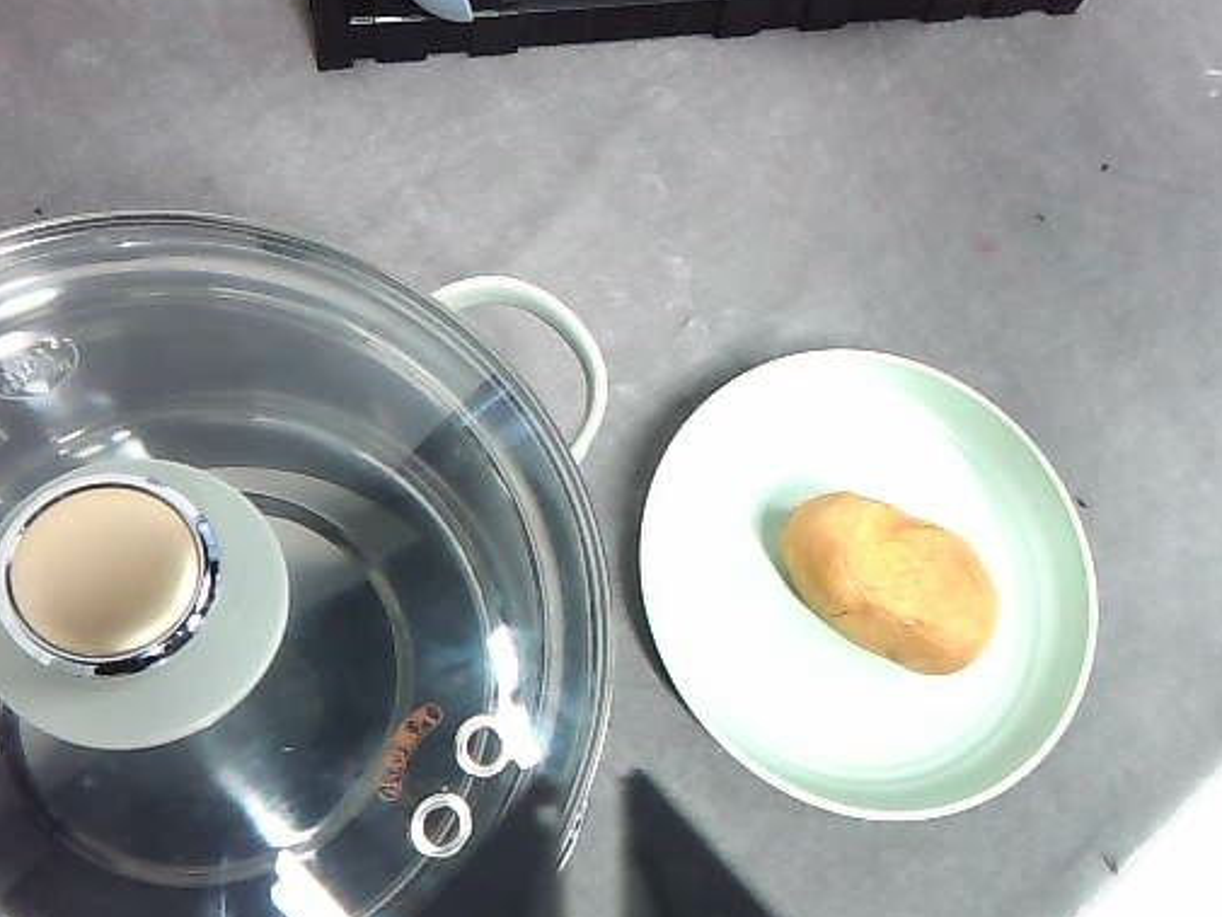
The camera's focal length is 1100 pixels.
(1) I'm wondering how far the potato at <884, 577> is from the lid at <206, 596>. Give it in millimeters. Leave out the unit.
Solution: 274
(2) What's the grasp width for the potato at <884, 577>? Give it in millimeters. Leave out the unit.
Solution: 55
(3) which of the lid at <206, 596> and the black dish rack at <531, 3> does the camera see from farther away
Solution: black dish rack
(4) What's the span of the potato at <884, 577> along its longest direction? Give it in millimeters. Leave out the unit.
Solution: 91
